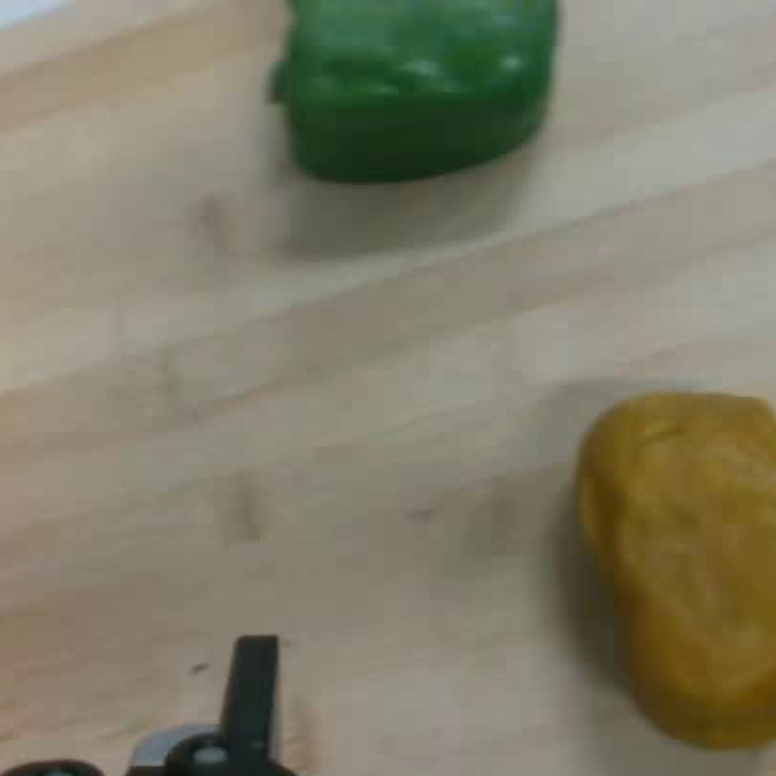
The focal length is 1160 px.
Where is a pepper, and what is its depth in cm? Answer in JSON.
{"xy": [420, 81], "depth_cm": 32.9}
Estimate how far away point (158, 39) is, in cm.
41.3
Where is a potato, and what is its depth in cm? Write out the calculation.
Pixel: (703, 561)
Opposite edges: (656, 394), (768, 745)
Span in the image = √((768 - 656)² + (745 - 394)²) = 368 px
Actual span ≈ 9.5 cm
Depth = focal length · actual span / span in the image = 1160 · 9.5 / 368 = 29.9 cm
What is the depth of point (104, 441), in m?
0.386
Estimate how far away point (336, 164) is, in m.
0.366
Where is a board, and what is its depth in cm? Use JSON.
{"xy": [260, 445], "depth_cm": 37.3}
